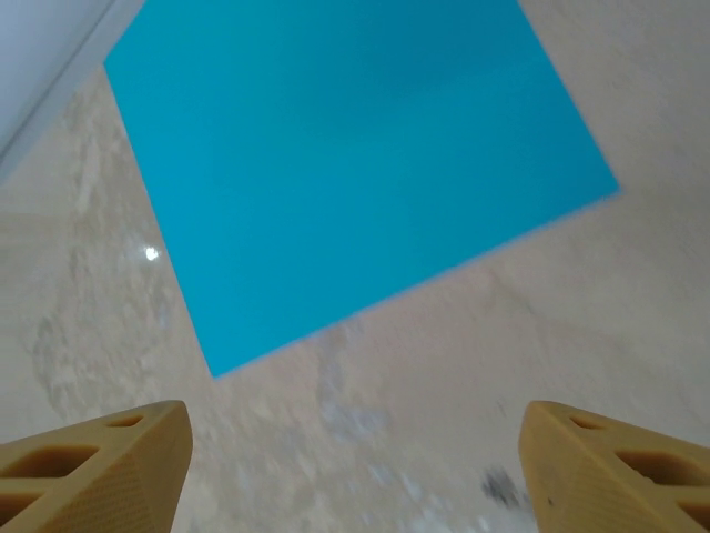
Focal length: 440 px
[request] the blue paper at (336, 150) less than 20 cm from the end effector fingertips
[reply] yes
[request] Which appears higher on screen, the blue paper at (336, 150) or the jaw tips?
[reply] the blue paper at (336, 150)
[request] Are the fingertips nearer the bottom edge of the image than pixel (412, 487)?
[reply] no
